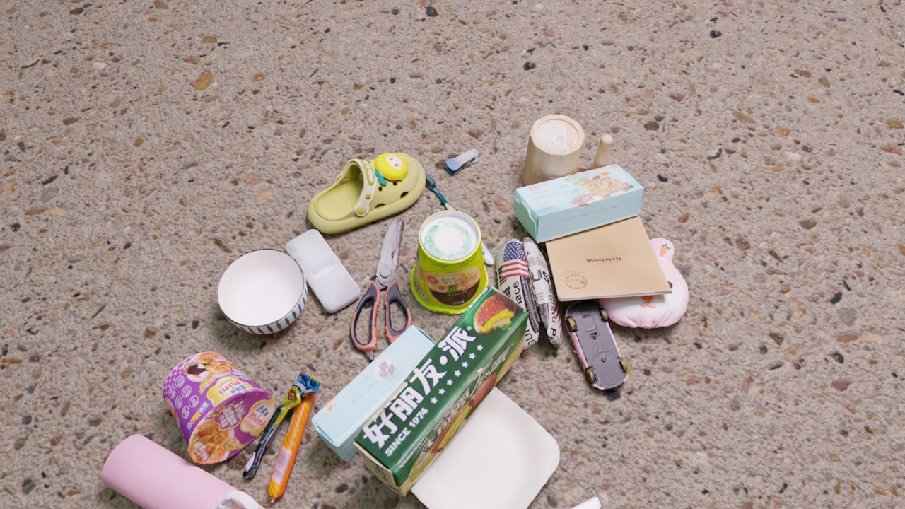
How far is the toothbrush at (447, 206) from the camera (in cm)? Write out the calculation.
Edge pixels: (425, 175), (492, 264)
Physical size parallel to the image plane: about 16.8 cm
Apparent size = sqrt((492 - 425)^2 + (264 - 175)^2) = 111 px
Focal length: about 650 px
Distance = focal length * physical size / apparent size = 650 * 16.8 / 111 = 98.4 cm
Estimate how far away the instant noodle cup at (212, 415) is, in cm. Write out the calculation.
Edge pixels: (192, 355), (240, 452)
Physical size parallel to the image plane: about 13.2 cm
Apparent size = sqrt((240 - 192)^2 + (452 - 355)^2) = 108 px
Distance = focal length * physical size / apparent size = 650 * 13.2 / 108 = 79.4 cm
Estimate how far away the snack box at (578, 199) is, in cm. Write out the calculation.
Edge pixels: (518, 218), (644, 187)
Physical size parallel to the image plane: about 18.8 cm
Apparent size = sqrt((644 - 518)^2 + (218 - 187)^2) = 130 px
Distance = focal length * physical size / apparent size = 650 * 18.8 / 130 = 94.0 cm
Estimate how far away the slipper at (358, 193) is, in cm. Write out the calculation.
Edge pixels: (306, 213), (425, 172)
Physical size parallel to the image plane: about 18.7 cm
Apparent size = sqrt((425 - 306)^2 + (213 - 172)^2) = 126 px
Distance = focal length * physical size / apparent size = 650 * 18.7 / 126 = 96.5 cm
